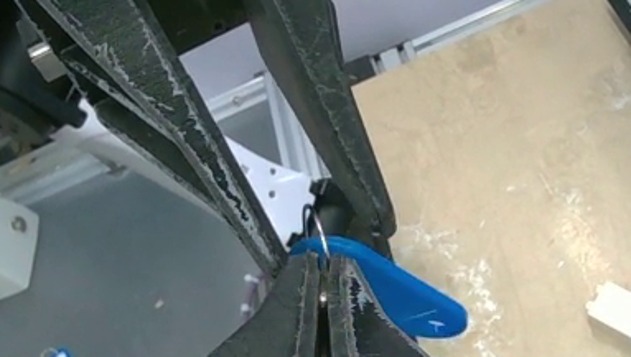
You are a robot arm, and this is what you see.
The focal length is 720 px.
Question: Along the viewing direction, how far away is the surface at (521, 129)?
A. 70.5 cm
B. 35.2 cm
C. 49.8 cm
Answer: A

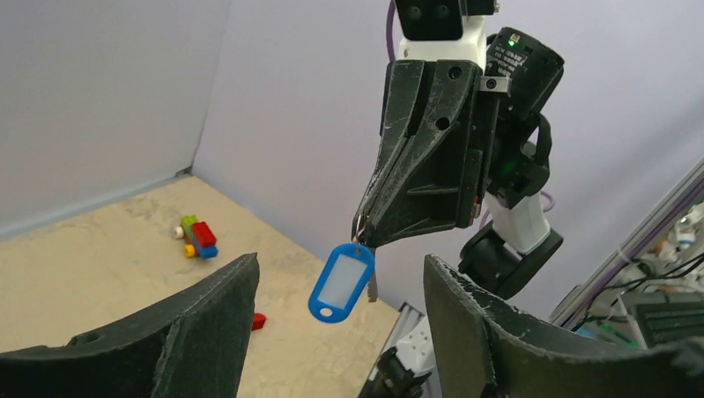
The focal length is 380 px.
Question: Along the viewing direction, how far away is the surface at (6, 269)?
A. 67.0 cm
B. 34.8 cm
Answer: A

